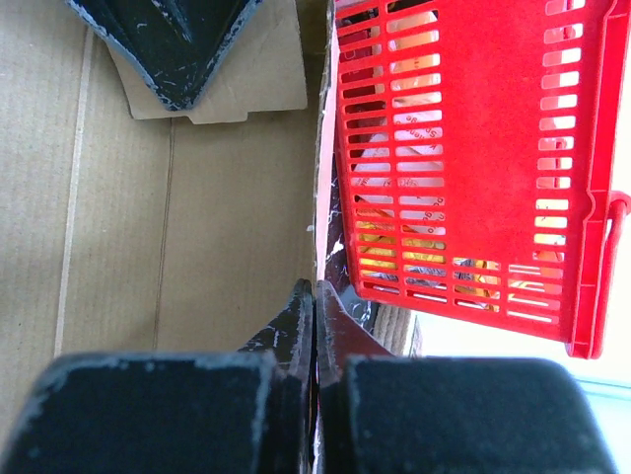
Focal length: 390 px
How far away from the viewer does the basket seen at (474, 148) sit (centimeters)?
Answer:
32.9
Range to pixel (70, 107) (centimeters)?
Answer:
15.2
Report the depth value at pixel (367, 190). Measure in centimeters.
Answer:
39.1
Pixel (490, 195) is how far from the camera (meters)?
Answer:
0.336
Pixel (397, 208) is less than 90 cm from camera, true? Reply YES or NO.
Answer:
YES
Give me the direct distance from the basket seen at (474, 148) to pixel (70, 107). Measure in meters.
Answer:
0.293
